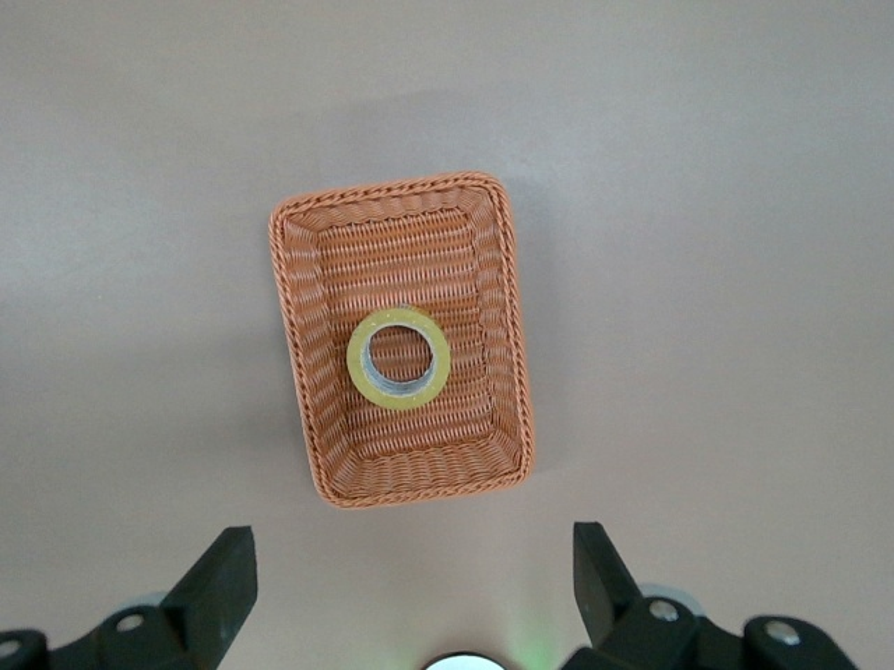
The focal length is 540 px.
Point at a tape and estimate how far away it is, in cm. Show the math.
Location: (389, 394)
Opposite edges: (386, 309), (411, 407)
Apparent size = sqrt((411 - 386)^2 + (407 - 309)^2) = 101 px
Actual size ≈ 11.1 cm
Distance = focal length * actual size / apparent size = 540 * 11.1 / 101 = 59.3 cm
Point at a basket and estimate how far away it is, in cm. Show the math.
Location: (426, 243)
Opposite edges: (384, 184), (429, 499)
Apparent size = sqrt((429 - 384)^2 + (499 - 184)^2) = 318 px
Actual size ≈ 34.2 cm
Distance = focal length * actual size / apparent size = 540 * 34.2 / 318 = 58.1 cm
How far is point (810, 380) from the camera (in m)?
0.637
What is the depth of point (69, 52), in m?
0.563
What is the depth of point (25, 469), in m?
0.648
